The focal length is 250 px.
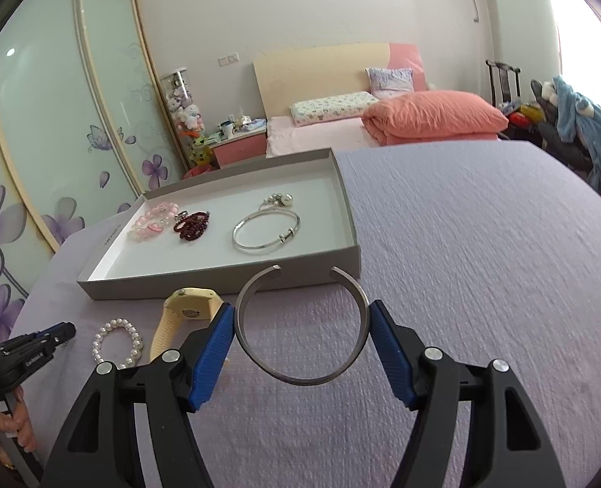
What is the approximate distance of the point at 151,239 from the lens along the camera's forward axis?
30.1cm

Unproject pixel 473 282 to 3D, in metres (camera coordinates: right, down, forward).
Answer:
(0.135, 0.030, 0.158)

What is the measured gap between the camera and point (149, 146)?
61.11 inches

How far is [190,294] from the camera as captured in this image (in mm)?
160

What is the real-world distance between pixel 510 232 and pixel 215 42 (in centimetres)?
233.3

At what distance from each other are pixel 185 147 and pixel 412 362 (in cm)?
233.9

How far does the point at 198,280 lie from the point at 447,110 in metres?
1.19

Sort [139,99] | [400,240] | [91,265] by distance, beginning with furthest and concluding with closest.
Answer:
[139,99] → [91,265] → [400,240]

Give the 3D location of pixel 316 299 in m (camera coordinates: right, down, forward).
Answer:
(0.012, 0.042, 0.182)

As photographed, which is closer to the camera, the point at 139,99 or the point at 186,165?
the point at 139,99

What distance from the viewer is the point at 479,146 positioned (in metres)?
0.34

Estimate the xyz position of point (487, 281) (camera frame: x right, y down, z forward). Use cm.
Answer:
(14.9, 3.0, 15.5)

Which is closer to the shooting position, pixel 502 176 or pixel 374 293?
pixel 374 293

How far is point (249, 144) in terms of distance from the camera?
1.80m

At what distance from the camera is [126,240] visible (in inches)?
12.27

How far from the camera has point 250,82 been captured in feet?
5.78

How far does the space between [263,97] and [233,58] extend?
47.2cm

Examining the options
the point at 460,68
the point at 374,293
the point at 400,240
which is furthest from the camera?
the point at 460,68

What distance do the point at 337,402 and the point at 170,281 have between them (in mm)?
159

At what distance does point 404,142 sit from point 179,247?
3.450 feet

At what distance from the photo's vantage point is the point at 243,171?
34.5 centimetres

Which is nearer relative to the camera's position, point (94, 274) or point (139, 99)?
point (94, 274)

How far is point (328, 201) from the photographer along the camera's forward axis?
276 mm
